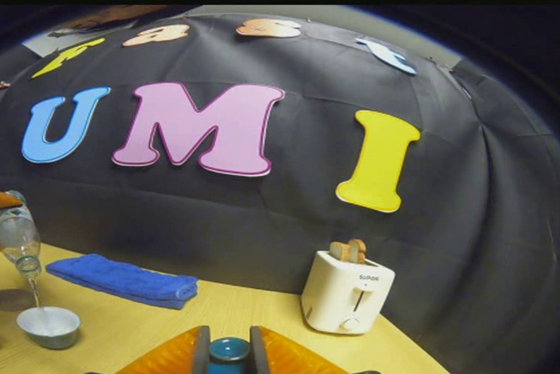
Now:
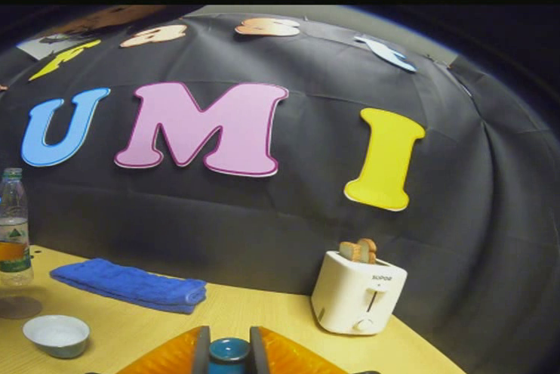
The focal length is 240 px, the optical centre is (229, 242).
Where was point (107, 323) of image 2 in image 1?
[99, 316]
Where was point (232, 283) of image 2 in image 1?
[222, 281]
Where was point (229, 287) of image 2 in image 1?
[220, 284]
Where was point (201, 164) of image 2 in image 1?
[195, 163]
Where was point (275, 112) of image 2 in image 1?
[270, 113]
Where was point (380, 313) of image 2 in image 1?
[366, 312]
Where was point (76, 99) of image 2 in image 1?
[77, 97]
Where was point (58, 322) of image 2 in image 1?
[51, 313]
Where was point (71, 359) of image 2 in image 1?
[61, 350]
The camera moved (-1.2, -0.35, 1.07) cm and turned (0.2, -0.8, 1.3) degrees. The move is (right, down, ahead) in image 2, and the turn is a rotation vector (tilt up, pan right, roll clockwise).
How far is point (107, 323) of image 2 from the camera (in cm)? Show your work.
In image 1: (99, 316)
Lens distortion: too large to triangulate
Depth by eye ≈ 34.1 cm
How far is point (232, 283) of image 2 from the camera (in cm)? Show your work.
In image 1: (222, 281)
Lens distortion: too large to triangulate
Depth by eye ≈ 61.7 cm
